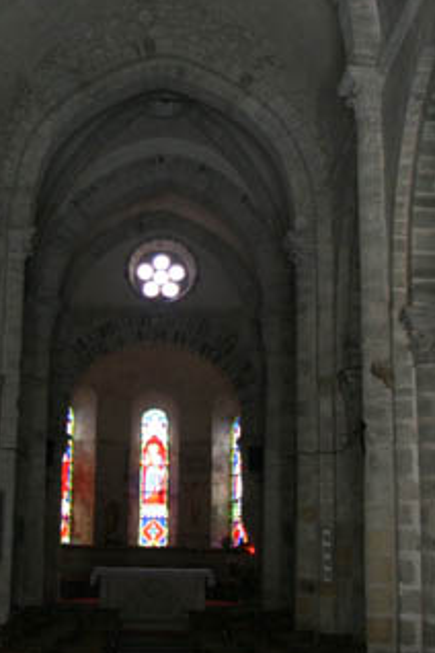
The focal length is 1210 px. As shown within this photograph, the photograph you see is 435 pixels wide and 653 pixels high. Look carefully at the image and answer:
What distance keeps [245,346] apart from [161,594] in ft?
28.9

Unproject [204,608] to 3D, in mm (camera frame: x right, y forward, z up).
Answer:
(-265, 23309, -5252)

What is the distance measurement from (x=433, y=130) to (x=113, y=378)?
23643 mm

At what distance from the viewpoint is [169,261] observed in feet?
106

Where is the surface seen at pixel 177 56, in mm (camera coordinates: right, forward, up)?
(-645, 19454, 4387)

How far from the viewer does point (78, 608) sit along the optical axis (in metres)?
22.3

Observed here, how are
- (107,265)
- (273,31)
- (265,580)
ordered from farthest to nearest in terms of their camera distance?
(107,265), (265,580), (273,31)

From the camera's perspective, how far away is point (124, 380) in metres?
36.1

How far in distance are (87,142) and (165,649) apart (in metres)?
9.63

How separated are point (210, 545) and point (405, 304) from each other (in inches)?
875

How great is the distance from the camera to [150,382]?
3619cm

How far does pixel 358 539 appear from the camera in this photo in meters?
18.0

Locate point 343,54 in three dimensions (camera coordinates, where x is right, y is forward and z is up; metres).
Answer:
(1.74, 16.50, 3.73)

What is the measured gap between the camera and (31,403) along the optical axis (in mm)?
23635

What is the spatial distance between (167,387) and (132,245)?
19.1 ft

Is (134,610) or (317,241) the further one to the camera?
(134,610)

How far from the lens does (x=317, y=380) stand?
1921 centimetres

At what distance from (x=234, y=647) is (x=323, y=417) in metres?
5.34

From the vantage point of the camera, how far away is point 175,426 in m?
36.0

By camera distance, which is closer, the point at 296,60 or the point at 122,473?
the point at 296,60

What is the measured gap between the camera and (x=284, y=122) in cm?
1945

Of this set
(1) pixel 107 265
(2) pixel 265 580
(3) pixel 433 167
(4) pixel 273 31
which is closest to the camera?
(3) pixel 433 167

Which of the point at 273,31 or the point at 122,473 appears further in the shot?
the point at 122,473
